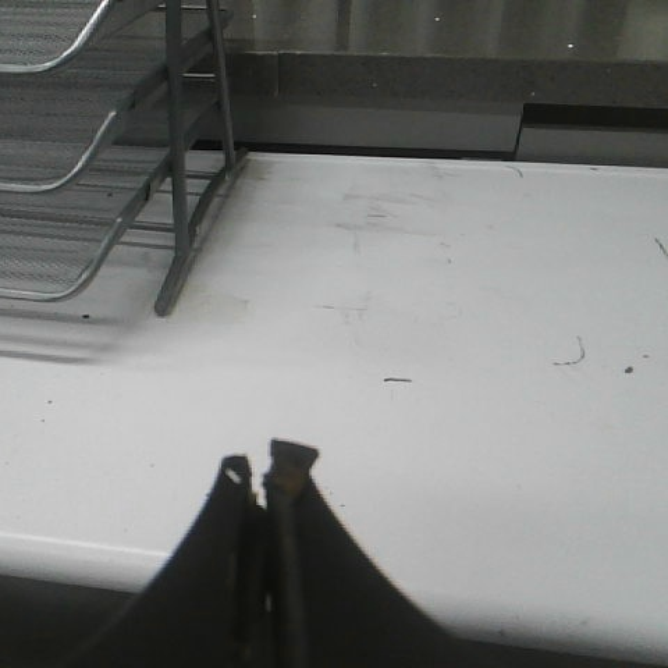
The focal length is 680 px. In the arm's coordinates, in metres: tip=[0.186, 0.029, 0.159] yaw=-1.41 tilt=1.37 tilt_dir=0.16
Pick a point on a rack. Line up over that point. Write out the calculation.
Rack: pixel (20, 184)
Spot straight below the gripper: below the image
Gap right in the image ≈ -0.128 m
Gap up in the image ≈ 0.266 m
Image right, in the arm's axes = (cos(yaw), sin(yaw)) = (cos(-1.41), sin(-1.41)) = (0.160, -0.987)
Image up, in the arm's axes = (-sin(yaw), cos(yaw)) = (0.987, 0.160)
Move = gap right × image right + gap up × image up = -0.128 × (0.160, -0.987) + 0.266 × (0.987, 0.160) = (0.242, 0.169) m
Goal = tip + move = (0.186, 0.029) + (0.242, 0.169) = (0.428, 0.198) m
Distance to move = √(0.242² + 0.169²) = 0.295 m
Lined up to begin with (within 0.02 m)? 0.295 ≥ 0.02, so no
